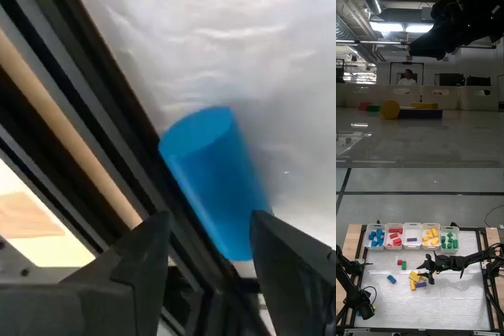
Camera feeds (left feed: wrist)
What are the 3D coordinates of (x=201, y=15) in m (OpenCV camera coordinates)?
(0.011, -0.048, 0.094)

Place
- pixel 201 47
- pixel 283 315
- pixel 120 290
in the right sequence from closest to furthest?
pixel 120 290 < pixel 283 315 < pixel 201 47

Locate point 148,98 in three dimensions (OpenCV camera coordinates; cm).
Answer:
(-0.8, -2.8, 12.1)

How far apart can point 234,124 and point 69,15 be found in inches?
2.63

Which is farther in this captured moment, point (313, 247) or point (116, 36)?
point (116, 36)

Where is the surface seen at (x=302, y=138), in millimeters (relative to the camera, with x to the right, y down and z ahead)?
(51, -11, 113)

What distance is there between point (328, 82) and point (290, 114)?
1.6cm

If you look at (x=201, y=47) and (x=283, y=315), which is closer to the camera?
(x=283, y=315)

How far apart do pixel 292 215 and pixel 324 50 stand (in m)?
0.08

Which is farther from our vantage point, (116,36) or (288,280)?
(116,36)

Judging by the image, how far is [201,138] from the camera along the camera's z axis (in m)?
0.10

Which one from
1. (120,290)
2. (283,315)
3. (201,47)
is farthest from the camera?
(201,47)

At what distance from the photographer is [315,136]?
0.363 feet

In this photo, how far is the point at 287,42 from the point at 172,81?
0.136 feet

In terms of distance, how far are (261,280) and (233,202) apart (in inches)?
1.09

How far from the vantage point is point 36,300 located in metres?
0.04

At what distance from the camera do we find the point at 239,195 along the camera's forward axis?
0.11 metres

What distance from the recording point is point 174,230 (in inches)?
5.82

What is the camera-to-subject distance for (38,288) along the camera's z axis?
0.04m

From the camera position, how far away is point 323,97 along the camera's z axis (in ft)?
0.33

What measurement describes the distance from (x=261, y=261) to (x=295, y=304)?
22 millimetres

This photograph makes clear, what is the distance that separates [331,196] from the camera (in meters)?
0.13

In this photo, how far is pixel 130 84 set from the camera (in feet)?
0.39
